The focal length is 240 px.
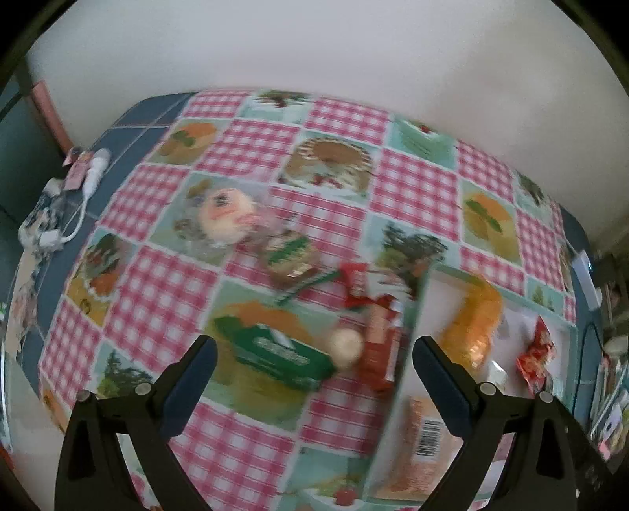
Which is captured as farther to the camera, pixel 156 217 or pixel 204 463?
pixel 156 217

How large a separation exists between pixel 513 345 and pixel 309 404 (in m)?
0.24

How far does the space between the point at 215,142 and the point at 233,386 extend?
33.1 cm

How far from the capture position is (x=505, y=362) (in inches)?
7.59

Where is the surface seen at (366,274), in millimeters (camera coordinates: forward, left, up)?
(234, -53, -5)

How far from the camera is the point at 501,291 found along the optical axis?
0.668 ft

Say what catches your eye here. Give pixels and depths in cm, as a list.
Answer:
- pink-checked patchwork tablecloth (252,149): 30.2 cm

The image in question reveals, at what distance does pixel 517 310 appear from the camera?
0.21 m

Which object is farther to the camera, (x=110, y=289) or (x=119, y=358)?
(x=110, y=289)

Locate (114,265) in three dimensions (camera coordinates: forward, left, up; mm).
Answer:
(227, 249, 6)

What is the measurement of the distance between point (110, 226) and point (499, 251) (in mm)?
540

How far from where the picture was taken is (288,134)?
312 millimetres

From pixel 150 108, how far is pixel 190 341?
57.3cm

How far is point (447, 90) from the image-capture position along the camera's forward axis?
0.27m

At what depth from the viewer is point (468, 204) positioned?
0.28 metres

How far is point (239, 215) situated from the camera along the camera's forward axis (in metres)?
0.21

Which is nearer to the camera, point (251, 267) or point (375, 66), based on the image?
point (251, 267)

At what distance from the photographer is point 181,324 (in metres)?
0.21
